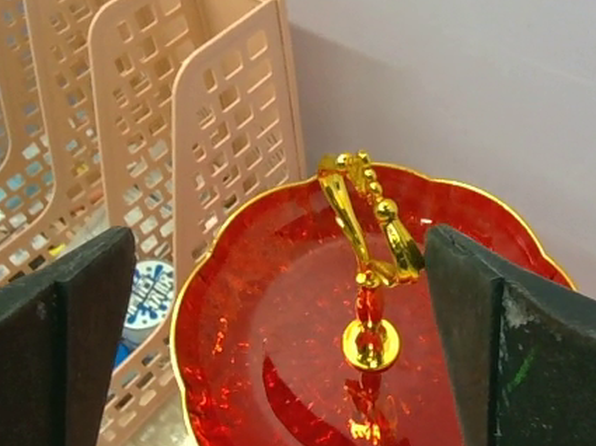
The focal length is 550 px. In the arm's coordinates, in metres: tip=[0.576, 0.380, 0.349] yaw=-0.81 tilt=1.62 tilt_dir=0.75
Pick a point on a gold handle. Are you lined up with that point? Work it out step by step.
Gold handle: pixel (372, 344)
Going straight down, the gripper lands at: (304, 372)
Gap right in the image ~ 0.027 m
Gap up in the image ~ 0.008 m
Image right, in the arm's axes = (cos(yaw), sin(yaw)) = (cos(-0.81), sin(-0.81)) = (0.689, -0.724)
Image up, in the arm's axes = (-sin(yaw), cos(yaw)) = (0.724, 0.689)
Move = gap right * image right + gap up * image up = 0.027 * (0.689, -0.724) + 0.008 * (0.724, 0.689) = (0.024, -0.014) m
Target = tip + move = (0.576, 0.380) + (0.024, -0.014) = (0.600, 0.366) m
Distance to move = sqrt(0.024**2 + (-0.014)**2) = 0.028 m
Lined up (within 0.02 m)? 0.028 >= 0.02, so no
